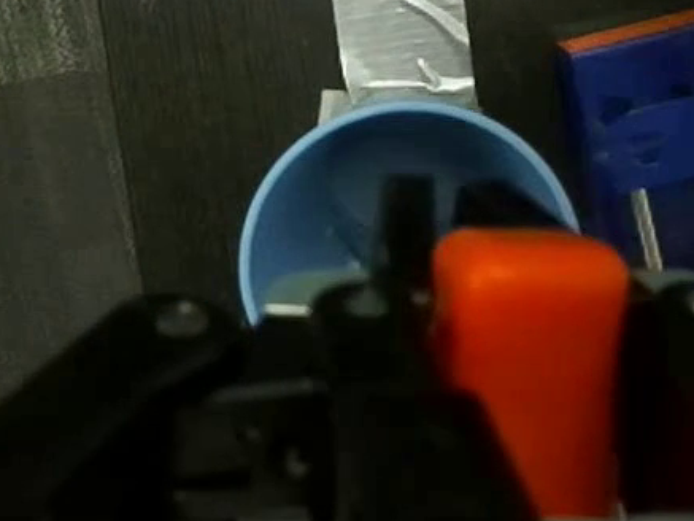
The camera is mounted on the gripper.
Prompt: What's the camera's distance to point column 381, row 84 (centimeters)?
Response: 46.4

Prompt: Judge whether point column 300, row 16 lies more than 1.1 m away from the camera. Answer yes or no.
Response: no

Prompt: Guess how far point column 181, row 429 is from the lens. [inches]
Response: 4.6

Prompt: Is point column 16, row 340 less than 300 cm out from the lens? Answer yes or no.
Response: yes

